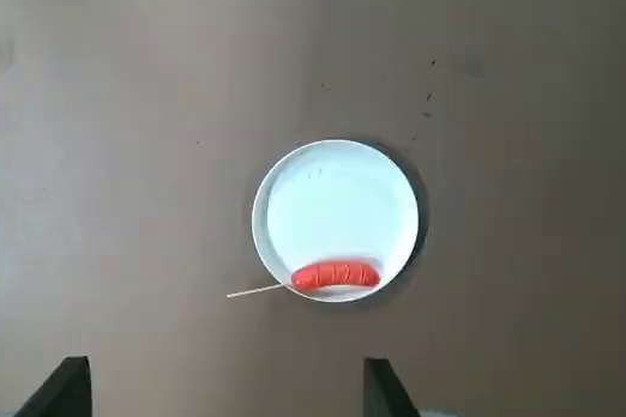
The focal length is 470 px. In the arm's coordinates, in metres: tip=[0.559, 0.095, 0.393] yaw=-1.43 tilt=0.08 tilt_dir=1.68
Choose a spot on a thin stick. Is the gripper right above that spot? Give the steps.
Thin stick: at (274, 286)
Spot straight below the gripper: (277, 209)
Offset right in the picture ≈ -0.004 m
Offset up in the picture ≈ -0.092 m
Picture right, in the arm's axes = (cos(yaw), sin(yaw)) = (cos(-1.43), sin(-1.43)) = (0.140, -0.990)
Picture up, in the arm's axes = (-sin(yaw), cos(yaw)) = (0.990, 0.140)
Move = offset right * picture right + offset up * picture up = -0.004 * (0.140, -0.990) + (-0.092) * (0.990, 0.140) = (-0.092, -0.009) m
Target = tip + move = (0.559, 0.095) + (-0.092, -0.009) = (0.467, 0.086) m
Length of the move = sqrt((-0.092)^2 + (-0.009)^2) = 0.092 m
Lined up (within 0.02 m)? 0.092 >= 0.02, so no
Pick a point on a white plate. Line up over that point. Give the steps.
White plate: at (335, 198)
Spot straight below the gripper: (277, 209)
Offset right in the picture ≈ 0.066 m
Offset up in the picture ≈ 0.014 m
Picture right, in the arm's axes = (cos(yaw), sin(yaw)) = (cos(-1.43), sin(-1.43)) = (0.140, -0.990)
Picture up, in the arm's axes = (-sin(yaw), cos(yaw)) = (0.990, 0.140)
Move = offset right * picture right + offset up * picture up = 0.066 * (0.140, -0.990) + 0.014 * (0.990, 0.140) = (0.023, -0.063) m
Target = tip + move = (0.559, 0.095) + (0.023, -0.063) = (0.582, 0.032) m
Length of the move = sqrt(0.023^2 + (-0.063)^2) = 0.067 m
Lined up to begin with (within 0.02 m)? 0.067 >= 0.02, so no
